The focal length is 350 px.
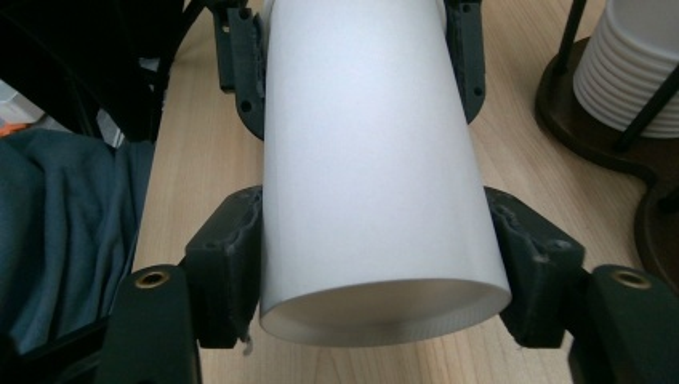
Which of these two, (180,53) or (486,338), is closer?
(486,338)

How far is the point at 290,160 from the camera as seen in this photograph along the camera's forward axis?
0.074 meters

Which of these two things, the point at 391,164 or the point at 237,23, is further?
the point at 237,23

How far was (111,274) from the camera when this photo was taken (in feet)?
0.747

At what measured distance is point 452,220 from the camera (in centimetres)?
6.5

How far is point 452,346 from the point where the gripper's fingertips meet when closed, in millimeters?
97

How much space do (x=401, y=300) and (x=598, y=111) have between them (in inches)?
7.56

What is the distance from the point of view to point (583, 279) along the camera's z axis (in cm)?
6.2

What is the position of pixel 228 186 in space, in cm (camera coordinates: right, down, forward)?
(-7.8, -0.5, 24.8)

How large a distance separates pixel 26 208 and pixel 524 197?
31.7 centimetres

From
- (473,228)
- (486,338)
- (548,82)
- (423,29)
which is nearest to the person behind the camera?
(473,228)

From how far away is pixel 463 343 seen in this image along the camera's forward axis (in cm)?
16.6

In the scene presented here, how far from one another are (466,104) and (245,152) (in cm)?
18.3

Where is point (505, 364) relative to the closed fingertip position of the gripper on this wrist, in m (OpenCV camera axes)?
(0.068, 0.070, 0.046)

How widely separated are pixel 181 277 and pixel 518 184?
19.1 centimetres

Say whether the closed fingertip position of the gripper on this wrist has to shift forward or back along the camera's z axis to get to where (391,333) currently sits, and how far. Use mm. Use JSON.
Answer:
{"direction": "back", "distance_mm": 23}

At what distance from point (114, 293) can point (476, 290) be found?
239 mm

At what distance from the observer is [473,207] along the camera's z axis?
6.9cm

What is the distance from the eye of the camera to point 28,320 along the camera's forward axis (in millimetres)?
208

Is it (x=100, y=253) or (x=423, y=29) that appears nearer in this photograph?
(x=423, y=29)

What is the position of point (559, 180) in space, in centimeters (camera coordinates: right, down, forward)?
(12.6, -0.7, 19.5)

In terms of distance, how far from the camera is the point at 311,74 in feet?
0.261

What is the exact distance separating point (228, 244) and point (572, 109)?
0.714 feet

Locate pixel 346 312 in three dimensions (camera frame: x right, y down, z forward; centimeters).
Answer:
(0.2, 2.6, 7.5)

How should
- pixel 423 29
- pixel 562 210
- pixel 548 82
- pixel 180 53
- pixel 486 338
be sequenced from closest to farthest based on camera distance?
pixel 423 29 < pixel 486 338 < pixel 562 210 < pixel 548 82 < pixel 180 53

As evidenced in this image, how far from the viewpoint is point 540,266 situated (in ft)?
0.207

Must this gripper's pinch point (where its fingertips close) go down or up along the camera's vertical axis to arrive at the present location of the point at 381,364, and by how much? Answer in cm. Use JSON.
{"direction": "down", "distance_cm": 7.6}
